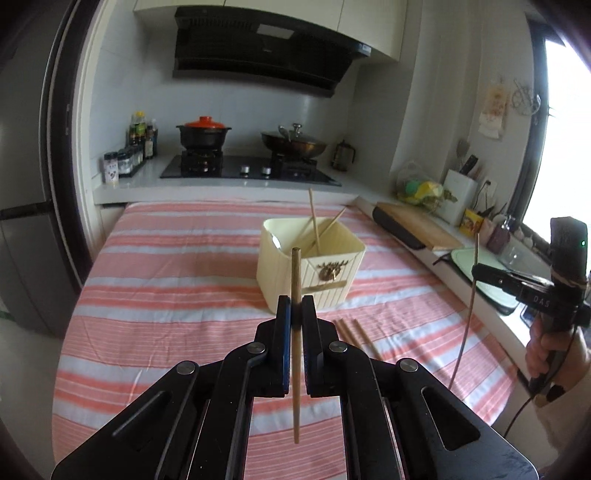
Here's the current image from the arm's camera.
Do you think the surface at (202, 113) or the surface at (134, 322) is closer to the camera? Closer: the surface at (134, 322)
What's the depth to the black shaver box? No black shaver box in view, so I can't say.
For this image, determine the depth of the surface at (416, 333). Its depth is about 15.0 in.
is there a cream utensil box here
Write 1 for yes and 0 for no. 1
